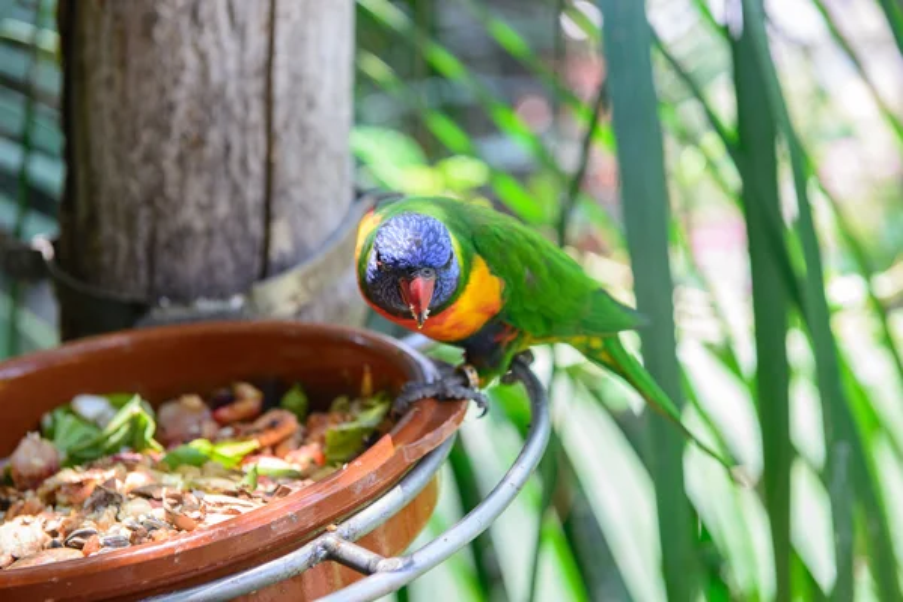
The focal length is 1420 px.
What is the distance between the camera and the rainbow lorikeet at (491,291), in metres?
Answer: 0.645 metres.
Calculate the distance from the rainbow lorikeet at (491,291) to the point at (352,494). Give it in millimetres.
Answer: 165 millimetres.
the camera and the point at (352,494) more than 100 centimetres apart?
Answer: No.
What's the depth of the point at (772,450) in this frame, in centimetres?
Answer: 54.1 centimetres.
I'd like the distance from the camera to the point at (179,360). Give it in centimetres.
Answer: 64.3 centimetres.
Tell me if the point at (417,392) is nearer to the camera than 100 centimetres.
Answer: Yes.
